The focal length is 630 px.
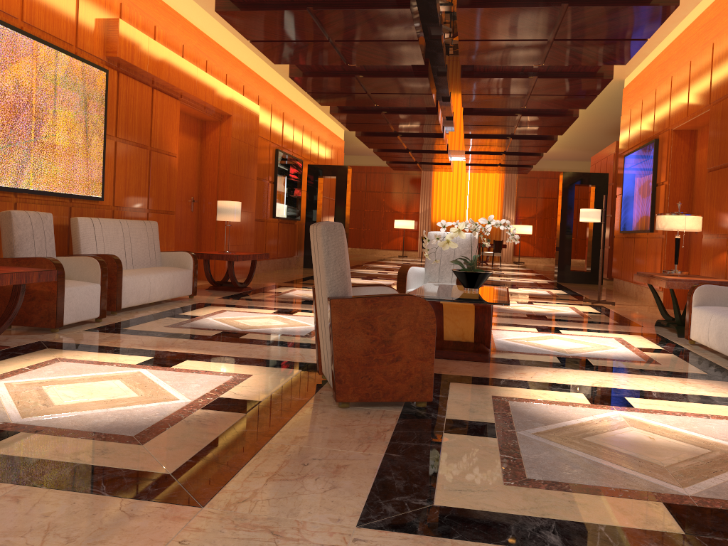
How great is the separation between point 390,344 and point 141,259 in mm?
4854

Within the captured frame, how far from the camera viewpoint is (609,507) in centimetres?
218

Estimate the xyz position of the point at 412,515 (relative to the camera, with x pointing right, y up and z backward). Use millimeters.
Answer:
(159, -871, -2053)

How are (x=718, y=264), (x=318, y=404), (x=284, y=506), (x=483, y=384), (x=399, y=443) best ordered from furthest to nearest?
(x=718, y=264), (x=483, y=384), (x=318, y=404), (x=399, y=443), (x=284, y=506)

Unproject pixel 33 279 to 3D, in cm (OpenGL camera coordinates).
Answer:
(-232, -22, -443)

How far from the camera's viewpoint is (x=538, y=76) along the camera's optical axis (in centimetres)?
918

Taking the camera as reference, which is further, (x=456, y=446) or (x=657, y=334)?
(x=657, y=334)

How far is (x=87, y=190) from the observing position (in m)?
6.72

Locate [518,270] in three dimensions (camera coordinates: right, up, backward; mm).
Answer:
(4664, -685, -19002)

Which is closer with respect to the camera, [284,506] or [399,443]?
[284,506]

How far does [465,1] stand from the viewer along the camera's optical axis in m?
6.51

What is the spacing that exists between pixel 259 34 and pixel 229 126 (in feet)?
9.40

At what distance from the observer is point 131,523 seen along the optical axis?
6.26ft

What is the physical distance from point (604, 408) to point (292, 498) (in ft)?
6.84

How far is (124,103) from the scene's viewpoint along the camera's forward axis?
744 cm

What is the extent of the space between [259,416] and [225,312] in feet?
12.3

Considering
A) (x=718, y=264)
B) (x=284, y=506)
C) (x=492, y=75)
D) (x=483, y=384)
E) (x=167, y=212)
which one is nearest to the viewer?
(x=284, y=506)

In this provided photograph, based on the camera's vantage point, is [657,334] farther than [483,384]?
Yes

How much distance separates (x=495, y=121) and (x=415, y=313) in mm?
10114

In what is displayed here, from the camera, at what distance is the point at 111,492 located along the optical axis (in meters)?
2.12

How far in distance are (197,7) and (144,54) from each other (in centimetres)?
217

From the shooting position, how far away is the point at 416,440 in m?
2.81

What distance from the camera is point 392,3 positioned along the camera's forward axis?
261 inches
